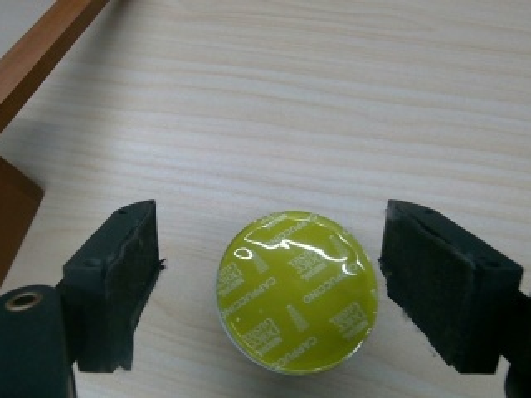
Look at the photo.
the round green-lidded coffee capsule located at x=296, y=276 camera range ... 115mm
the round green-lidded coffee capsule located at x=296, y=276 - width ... 49mm
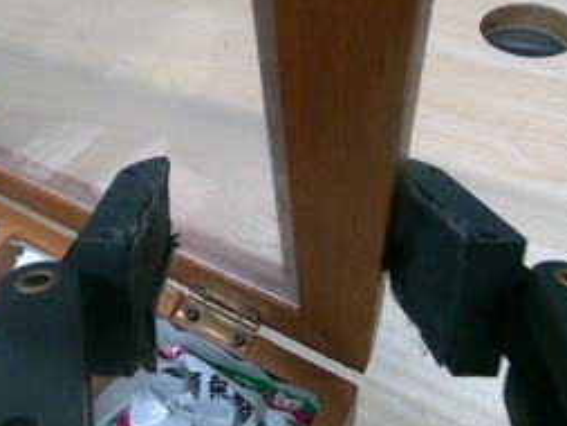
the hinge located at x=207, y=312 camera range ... 142mm
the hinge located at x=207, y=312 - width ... 12mm
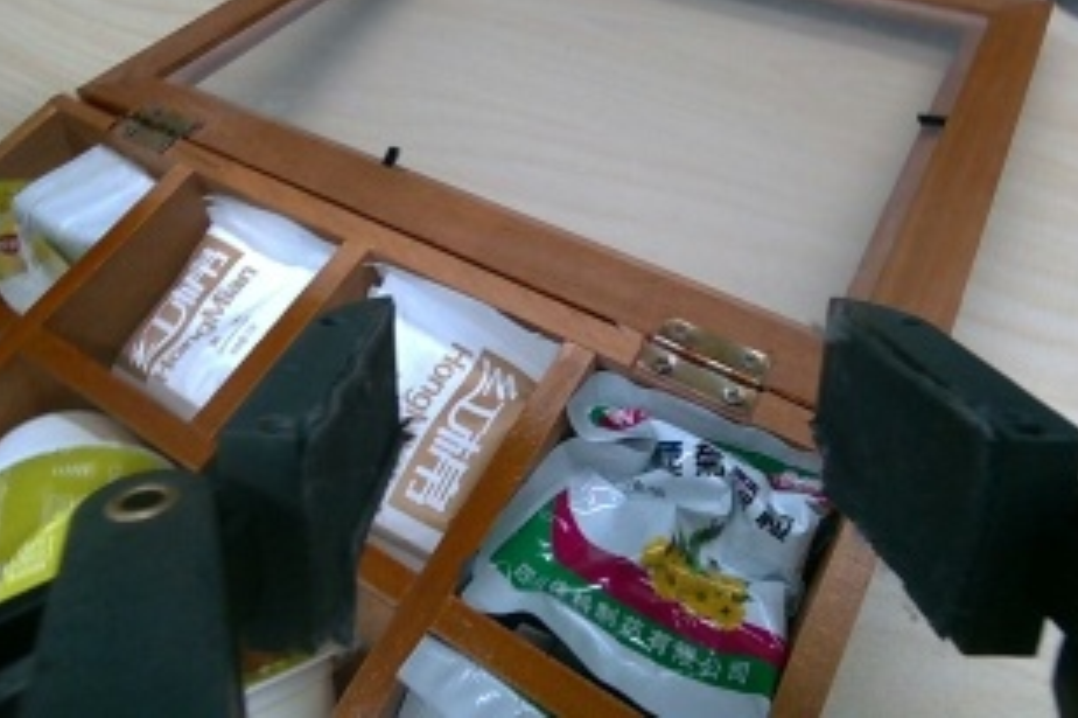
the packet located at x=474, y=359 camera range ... 179mm
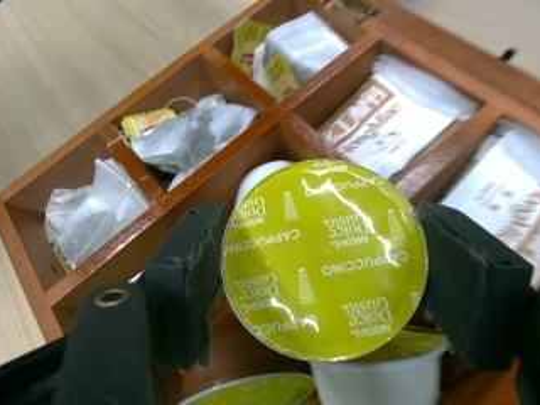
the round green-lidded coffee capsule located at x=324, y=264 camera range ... 86mm
